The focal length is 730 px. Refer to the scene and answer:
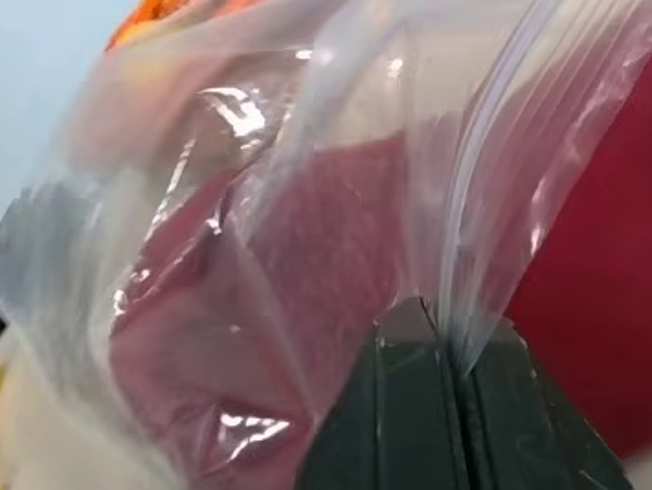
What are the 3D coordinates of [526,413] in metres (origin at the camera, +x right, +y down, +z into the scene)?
(0.020, 0.017, 0.070)

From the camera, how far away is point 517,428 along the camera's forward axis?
0.224ft

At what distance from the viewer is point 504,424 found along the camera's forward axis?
2.71 inches

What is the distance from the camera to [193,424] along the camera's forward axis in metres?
0.143

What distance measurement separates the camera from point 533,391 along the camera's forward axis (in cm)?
7.3

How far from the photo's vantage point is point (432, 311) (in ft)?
0.297

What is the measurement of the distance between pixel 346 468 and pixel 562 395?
0.024 meters

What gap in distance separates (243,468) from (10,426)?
0.406 meters

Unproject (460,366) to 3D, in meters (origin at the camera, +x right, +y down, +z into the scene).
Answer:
(0.015, 0.013, 0.079)

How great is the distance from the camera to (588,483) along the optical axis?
0.064m

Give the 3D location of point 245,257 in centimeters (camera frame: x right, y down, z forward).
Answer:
(-1.6, 0.3, 14.5)

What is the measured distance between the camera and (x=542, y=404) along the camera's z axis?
0.071m

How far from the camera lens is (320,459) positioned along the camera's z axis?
0.068m

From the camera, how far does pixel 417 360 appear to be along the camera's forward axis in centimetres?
7.7
